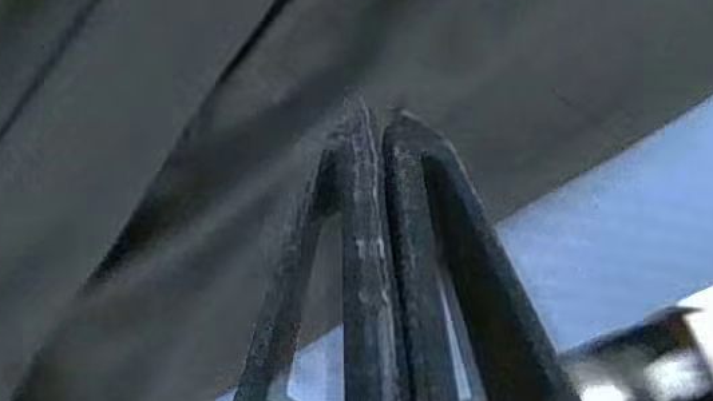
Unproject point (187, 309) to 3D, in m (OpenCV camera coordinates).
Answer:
(-0.045, 0.029, 0.230)

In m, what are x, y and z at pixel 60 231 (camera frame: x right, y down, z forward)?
(-0.074, 0.008, 0.211)

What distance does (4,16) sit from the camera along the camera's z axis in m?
0.200

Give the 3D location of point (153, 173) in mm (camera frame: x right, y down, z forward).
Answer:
(-51, -7, 216)

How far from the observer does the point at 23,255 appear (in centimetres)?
21.0

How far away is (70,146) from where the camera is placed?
205 mm

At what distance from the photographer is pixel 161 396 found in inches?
9.23

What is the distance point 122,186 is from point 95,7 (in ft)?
0.145

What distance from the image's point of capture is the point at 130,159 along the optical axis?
212 millimetres

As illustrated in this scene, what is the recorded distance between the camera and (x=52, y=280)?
214 millimetres

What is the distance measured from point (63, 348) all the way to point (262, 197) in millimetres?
66

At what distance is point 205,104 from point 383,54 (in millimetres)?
49

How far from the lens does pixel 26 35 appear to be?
199 mm

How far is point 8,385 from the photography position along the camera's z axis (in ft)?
0.716

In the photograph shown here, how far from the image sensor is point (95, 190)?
8.30 inches
